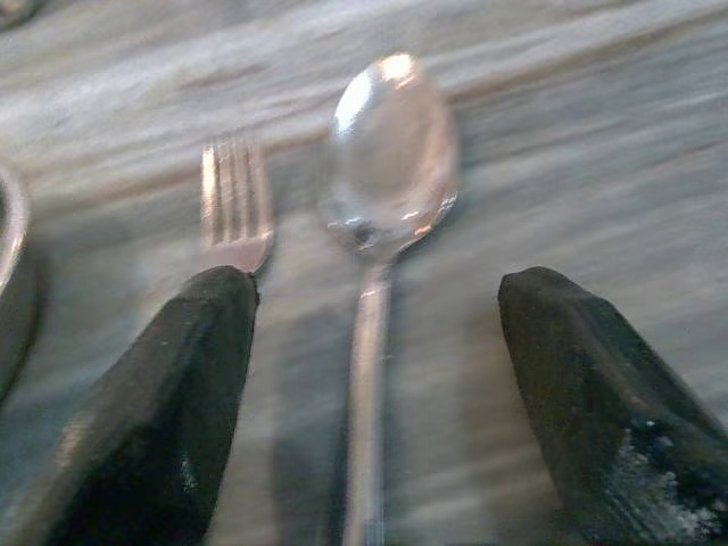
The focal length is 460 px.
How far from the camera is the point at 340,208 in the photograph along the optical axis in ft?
0.401

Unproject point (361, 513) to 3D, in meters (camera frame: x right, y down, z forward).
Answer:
(0.000, 0.046, 0.085)

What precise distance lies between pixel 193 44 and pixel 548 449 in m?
0.250

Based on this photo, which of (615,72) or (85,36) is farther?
(85,36)

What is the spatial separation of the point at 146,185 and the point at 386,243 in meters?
0.099

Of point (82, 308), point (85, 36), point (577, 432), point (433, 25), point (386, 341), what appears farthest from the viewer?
point (85, 36)

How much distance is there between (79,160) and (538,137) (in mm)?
176

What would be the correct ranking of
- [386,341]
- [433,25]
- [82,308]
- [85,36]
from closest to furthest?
[386,341]
[82,308]
[433,25]
[85,36]

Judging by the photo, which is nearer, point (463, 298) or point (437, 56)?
point (463, 298)

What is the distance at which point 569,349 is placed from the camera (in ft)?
0.231

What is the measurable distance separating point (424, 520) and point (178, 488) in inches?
1.73

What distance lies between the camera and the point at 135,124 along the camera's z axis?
0.198 m

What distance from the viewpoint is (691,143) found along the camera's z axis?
12.5 centimetres

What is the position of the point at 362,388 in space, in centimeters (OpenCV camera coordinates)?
(0.0, 2.6, 10.0)

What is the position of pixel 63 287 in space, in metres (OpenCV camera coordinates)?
(-0.090, 0.006, 0.139)

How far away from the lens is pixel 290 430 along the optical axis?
9.7cm

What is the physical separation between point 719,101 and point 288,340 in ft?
0.455

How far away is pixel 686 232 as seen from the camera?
108 millimetres

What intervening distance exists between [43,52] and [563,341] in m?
0.343

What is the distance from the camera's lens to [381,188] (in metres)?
0.119

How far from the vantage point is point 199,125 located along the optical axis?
186 millimetres

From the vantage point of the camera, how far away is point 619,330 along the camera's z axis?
6.9 centimetres

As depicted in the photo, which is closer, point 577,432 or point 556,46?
point 577,432
